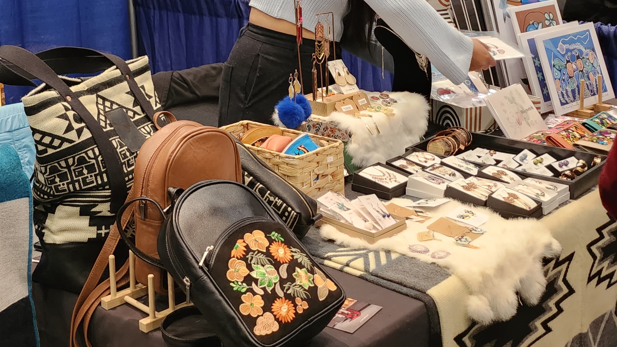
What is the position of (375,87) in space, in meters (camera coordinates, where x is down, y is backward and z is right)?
(-0.50, -3.59, 0.40)

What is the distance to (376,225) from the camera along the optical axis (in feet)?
3.91

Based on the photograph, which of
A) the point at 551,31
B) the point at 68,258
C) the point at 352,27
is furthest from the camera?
the point at 551,31

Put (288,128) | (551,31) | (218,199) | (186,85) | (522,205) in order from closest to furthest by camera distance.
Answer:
(218,199), (522,205), (288,128), (551,31), (186,85)

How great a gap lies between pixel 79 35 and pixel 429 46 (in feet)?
9.87

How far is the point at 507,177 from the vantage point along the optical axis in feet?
4.68

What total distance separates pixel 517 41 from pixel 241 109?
0.99 metres

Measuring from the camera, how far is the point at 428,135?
71.2 inches

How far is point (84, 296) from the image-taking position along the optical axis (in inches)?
40.3

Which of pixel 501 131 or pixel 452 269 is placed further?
pixel 501 131

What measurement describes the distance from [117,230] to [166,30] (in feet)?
11.1

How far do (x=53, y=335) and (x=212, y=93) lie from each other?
8.26ft

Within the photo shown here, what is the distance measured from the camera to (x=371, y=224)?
1.20 meters

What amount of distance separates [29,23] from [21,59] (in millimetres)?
2940

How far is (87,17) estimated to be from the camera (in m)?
3.89

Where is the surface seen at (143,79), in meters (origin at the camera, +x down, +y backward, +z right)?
(-0.18, -1.18, -0.32)

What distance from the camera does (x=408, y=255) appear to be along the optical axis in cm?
112

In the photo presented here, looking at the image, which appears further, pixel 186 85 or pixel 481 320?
pixel 186 85

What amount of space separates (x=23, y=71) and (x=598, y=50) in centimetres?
195

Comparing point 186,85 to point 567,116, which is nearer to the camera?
point 567,116

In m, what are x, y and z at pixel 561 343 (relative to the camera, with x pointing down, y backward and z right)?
(0.37, -1.33, 0.55)

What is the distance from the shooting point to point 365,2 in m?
1.65

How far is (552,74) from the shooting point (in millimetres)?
2023
